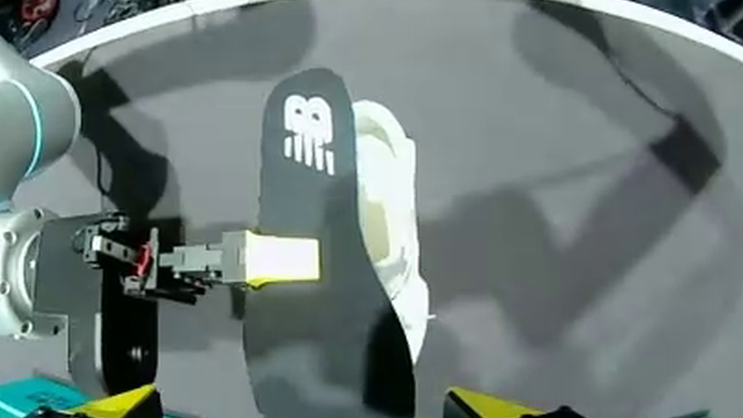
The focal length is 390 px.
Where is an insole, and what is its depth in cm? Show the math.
Pixel: (326, 352)
Edge pixels: (246, 306), (375, 276)
Size in pixels = √((375 − 246)² + (306 − 276)²) = 132 px
Real size ≈ 7.2 cm
Depth = focal length × real size / size in pixels = 390 × 7.2 / 132 = 21.3 cm
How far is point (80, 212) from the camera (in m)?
0.54
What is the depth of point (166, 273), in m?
0.20
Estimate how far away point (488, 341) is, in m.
0.41
